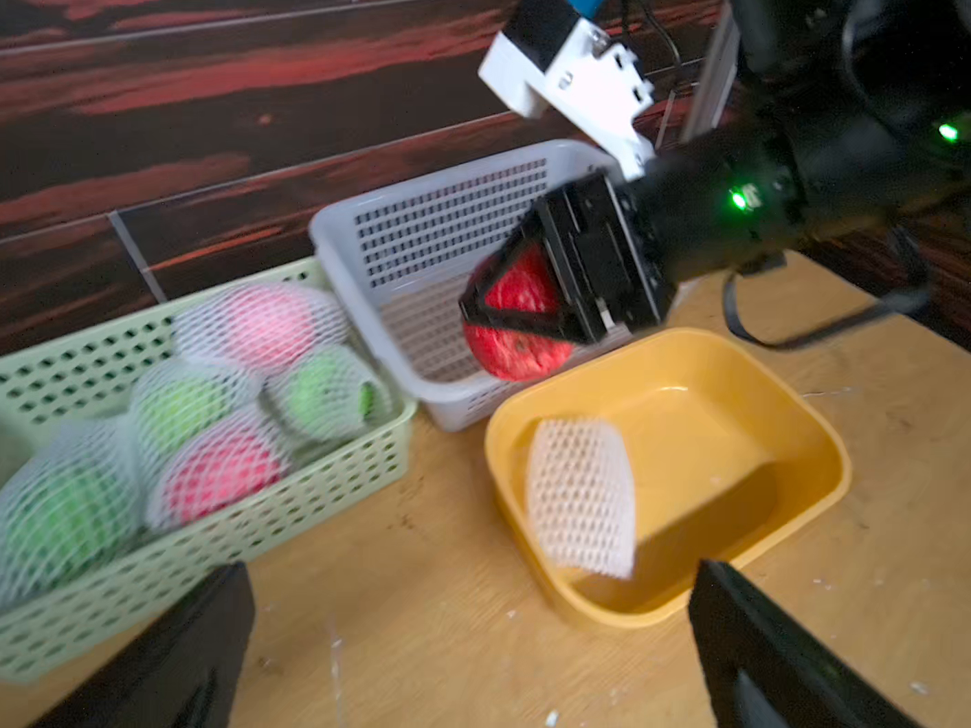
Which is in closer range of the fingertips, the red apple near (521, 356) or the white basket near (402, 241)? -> the red apple
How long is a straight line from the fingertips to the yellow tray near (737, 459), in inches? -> roughly 14.8 inches
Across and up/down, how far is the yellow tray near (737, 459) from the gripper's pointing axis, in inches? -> right 9.0 inches, down 7.1 inches
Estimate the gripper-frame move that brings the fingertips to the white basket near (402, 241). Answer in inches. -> left 2.5 inches, down 2.5 inches, forward 16.7 inches
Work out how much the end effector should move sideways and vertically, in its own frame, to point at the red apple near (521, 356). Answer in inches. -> right 1.2 inches, down 1.1 inches
